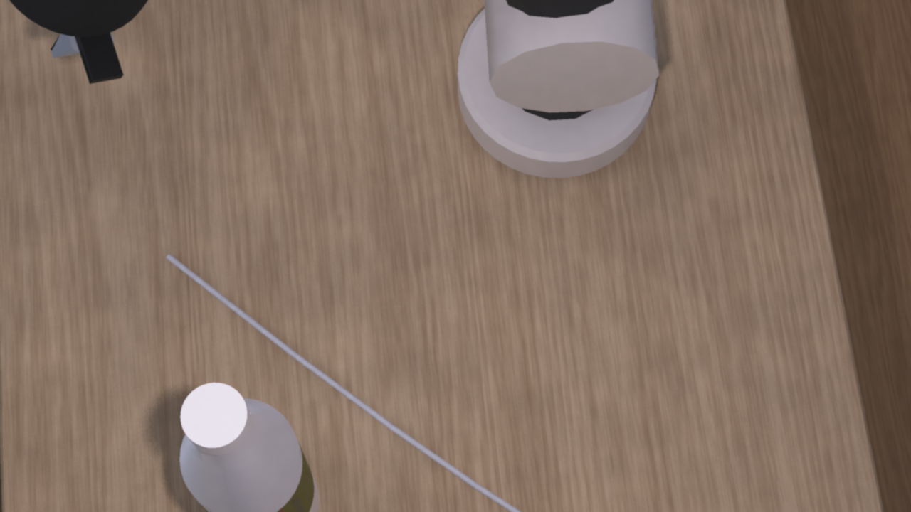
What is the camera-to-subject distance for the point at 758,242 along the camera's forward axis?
1.01 m

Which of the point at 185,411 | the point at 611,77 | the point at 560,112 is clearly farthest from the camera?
the point at 560,112

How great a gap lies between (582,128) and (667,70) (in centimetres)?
8.7

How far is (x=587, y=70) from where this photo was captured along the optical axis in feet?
2.94

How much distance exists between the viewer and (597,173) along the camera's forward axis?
1024 millimetres

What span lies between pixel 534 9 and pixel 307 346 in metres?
0.26

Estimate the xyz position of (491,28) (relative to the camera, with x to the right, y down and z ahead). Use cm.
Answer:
(2.0, -12.5, 90.1)

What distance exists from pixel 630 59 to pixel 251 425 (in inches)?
11.47

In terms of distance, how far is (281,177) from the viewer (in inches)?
40.26

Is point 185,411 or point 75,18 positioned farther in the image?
point 75,18

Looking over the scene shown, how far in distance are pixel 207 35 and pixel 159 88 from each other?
47 millimetres

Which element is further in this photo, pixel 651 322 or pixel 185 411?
pixel 651 322

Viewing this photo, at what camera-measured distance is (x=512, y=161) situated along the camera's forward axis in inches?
39.77

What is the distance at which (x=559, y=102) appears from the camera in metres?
0.93

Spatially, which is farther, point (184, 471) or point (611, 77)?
point (611, 77)

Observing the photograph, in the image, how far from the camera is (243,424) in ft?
2.42

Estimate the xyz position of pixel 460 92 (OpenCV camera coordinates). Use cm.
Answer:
(0.3, -10.1, 101.1)

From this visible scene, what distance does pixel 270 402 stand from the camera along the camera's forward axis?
3.207 ft

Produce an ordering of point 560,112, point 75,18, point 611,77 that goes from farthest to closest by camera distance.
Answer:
point 560,112
point 611,77
point 75,18

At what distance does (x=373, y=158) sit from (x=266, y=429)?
27.4 cm

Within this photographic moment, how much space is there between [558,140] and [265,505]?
30.6 centimetres

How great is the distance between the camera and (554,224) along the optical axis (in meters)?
1.01

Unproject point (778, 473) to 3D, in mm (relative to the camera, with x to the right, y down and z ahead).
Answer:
(190, 128, 965)
